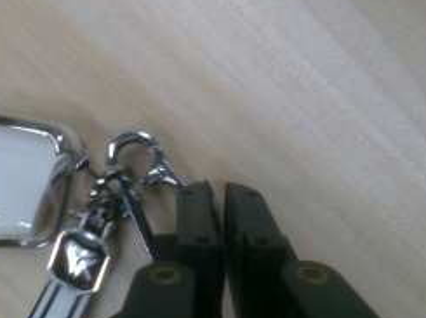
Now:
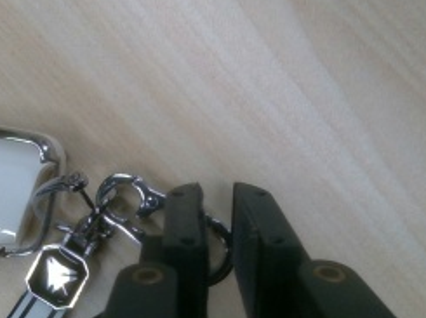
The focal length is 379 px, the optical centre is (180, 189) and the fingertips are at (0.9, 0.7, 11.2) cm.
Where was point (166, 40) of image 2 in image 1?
out of view
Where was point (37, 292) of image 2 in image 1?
[61, 277]
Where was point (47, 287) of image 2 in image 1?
[69, 273]
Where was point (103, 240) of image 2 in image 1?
[121, 219]
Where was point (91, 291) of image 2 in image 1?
[114, 272]
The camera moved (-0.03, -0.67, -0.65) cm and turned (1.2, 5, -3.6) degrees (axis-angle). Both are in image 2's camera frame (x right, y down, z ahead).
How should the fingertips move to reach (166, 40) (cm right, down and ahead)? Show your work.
Match in image 1: out of view, so can't triangulate
Depth by eye ~ 12.3 cm
Right of the camera = (x - centre x) * depth / focal length = (166 - 180) * 12.3 / 379 = -0.5 cm
Down from the camera = (y - centre y) * depth / focal length = (40 - 189) * 12.3 / 379 = -4.8 cm
Offset = (right, down, depth) - fingertips = (-0.5, -4.8, 12.3) - (0.9, 0.7, 11.2) = (-1.4, -5.5, 1.1) cm
Between the fingers? no
